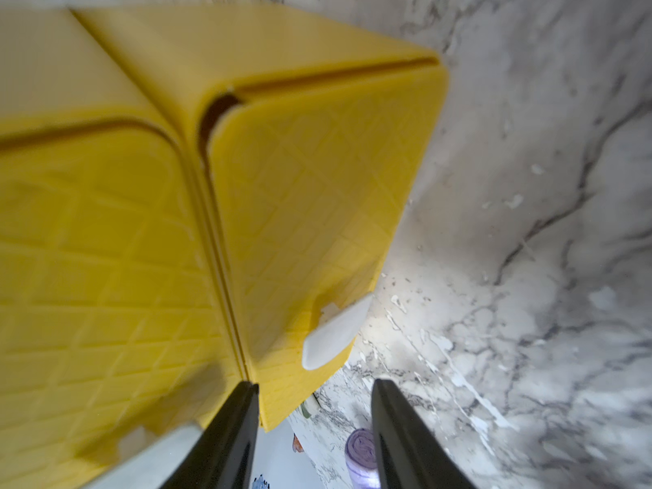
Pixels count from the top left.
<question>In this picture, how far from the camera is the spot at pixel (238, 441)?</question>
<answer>80 mm</answer>
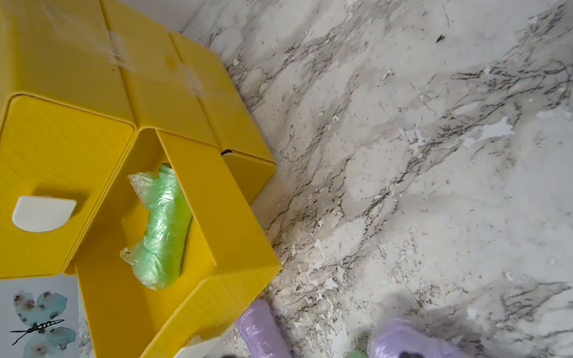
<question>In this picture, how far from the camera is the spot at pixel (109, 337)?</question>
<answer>319 mm</answer>
